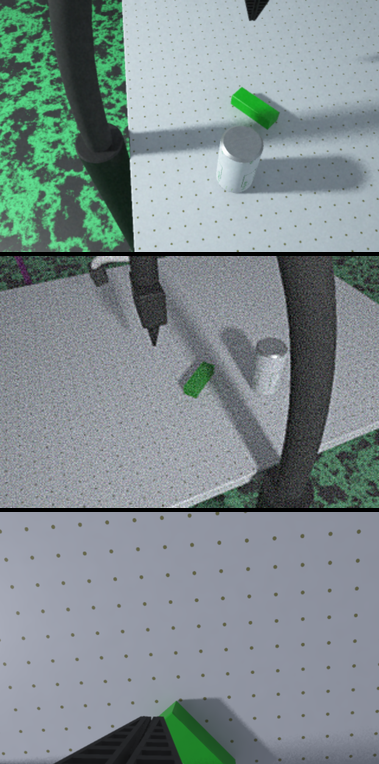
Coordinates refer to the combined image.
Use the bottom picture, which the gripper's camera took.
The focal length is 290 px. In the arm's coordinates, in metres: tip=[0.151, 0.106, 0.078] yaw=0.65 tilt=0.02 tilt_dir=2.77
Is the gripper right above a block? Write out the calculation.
Block: pixel (199, 749)
Spot straight below the gripper: (186, 652)
Gap right in the picture ≈ 0.016 m
Gap up in the picture ≈ -0.093 m
Picture right, in the arm's axes = (cos(yaw), sin(yaw)) = (cos(0.65), sin(0.65)) = (0.796, 0.605)
Picture up, in the arm's axes = (-sin(yaw), cos(yaw)) = (-0.605, 0.796)
Move = gap right × picture right + gap up × picture up = 0.016 × (0.796, 0.605) + (-0.093) × (-0.605, 0.796) = (0.069, -0.064) m
Goal = tip + move = (0.151, 0.106) + (0.069, -0.064) = (0.220, 0.042) m
Length of the move = √(0.069² + (-0.064)²) = 0.094 m
Lined up (within 0.02 m)? 0.094 ≥ 0.02, so no
